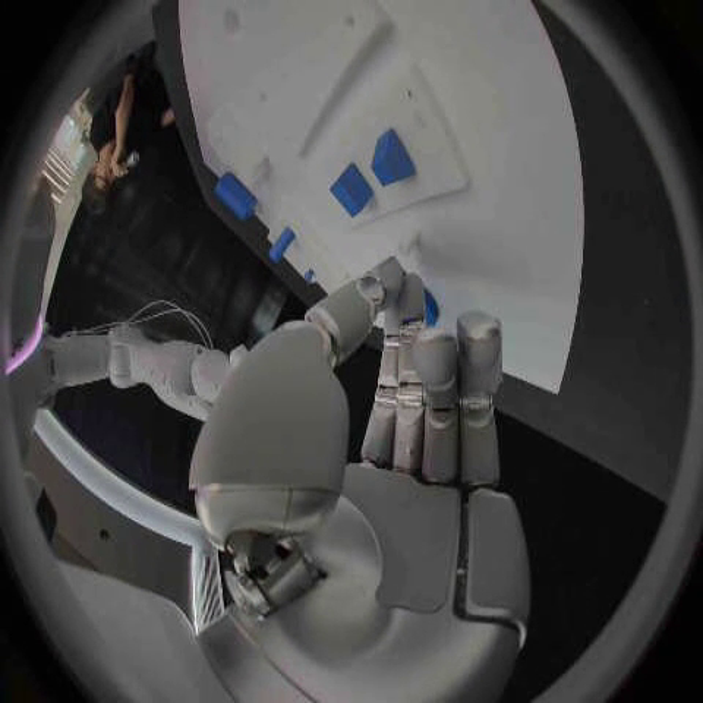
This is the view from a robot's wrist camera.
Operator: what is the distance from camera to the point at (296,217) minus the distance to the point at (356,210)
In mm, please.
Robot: Something like 89 mm.
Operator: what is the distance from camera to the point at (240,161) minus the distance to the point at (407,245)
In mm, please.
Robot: Something like 25 mm.
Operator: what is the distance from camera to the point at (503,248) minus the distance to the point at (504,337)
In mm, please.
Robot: Something like -57 mm.
